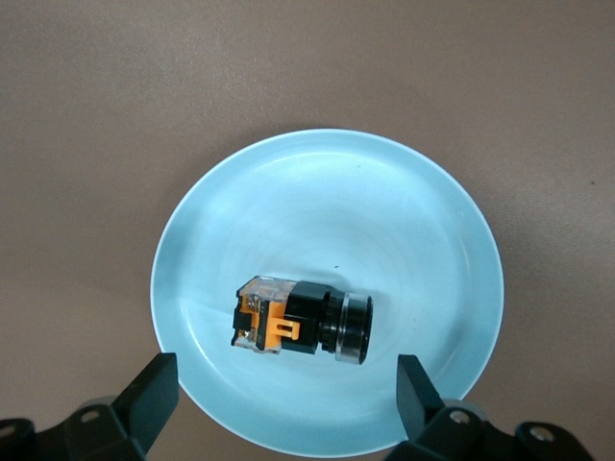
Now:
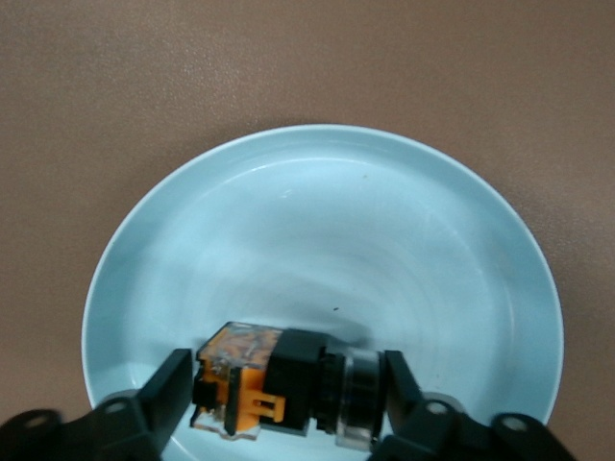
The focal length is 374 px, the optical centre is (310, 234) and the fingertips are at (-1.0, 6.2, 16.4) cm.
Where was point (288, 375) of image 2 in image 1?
[302, 308]
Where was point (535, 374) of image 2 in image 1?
[486, 319]
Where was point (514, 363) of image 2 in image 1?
[471, 309]
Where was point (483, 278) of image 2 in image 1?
[449, 244]
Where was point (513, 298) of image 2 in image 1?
[470, 261]
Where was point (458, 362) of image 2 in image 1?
[430, 308]
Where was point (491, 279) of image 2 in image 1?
[454, 245]
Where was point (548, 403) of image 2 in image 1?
[492, 342]
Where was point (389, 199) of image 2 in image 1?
[376, 183]
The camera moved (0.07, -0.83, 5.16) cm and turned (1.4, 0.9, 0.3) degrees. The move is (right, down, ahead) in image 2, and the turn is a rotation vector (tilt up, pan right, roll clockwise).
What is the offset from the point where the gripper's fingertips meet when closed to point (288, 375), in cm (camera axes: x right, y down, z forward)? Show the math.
Match in image 1: (302, 308)
Lens distortion: small
Corrected for the turn = (302, 308) rotated by (-1.4, -0.9, -0.3) degrees = (296, 318)
Shift in y = 318 - 375 = -57 px
Pixels from centre = 318 - 234 = 84 px
Depth = (focal length * move down - pixels from centre * move ahead) / shift = (374 * (-0.83) - 84 * 5.16) / (-57) = (-310.42 - 433.44) / (-57) = -743.86 / (-57) = 13.1 cm
Right of the camera = (x - centre x) * depth / focal length = (288 - 310) * 13.1 / 374 = -0.8 cm
Down from the camera = (y - centre y) * depth / focal length = (375 - 234) * 13.1 / 374 = 4.9 cm
Offset = (right, down, depth) - fingertips = (-0.8, 4.9, 13.1) - (-1.0, 6.2, 16.4) = (0.2, -1.3, -3.3) cm
If I closed now, would that point be between the fingertips? maybe
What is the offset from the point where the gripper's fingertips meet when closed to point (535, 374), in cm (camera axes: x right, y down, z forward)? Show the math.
Match in image 1: (486, 319)
Lens distortion: small
Corrected for the turn = (486, 319) rotated by (-1.4, -0.9, -0.3) degrees = (480, 327)
Shift in x = 480 - 535 = -55 px
Pixels from centre = 480 - 310 = 170 px
Depth = (focal length * move right - pixels from centre * move ahead) / shift = (374 * 0.07 - 170 * 5.16) / (-55) = (26.18 - 877.2) / (-55) = -851.02 / (-55) = 15.5 cm
Right of the camera: about 9.5 cm
Down from the camera: about 5.9 cm
Offset = (right, down, depth) - fingertips = (9.5, 5.9, 15.5) - (-1.0, 6.2, 16.4) = (10.5, -0.3, -0.9) cm
If I closed now, would that point be between the fingertips? no
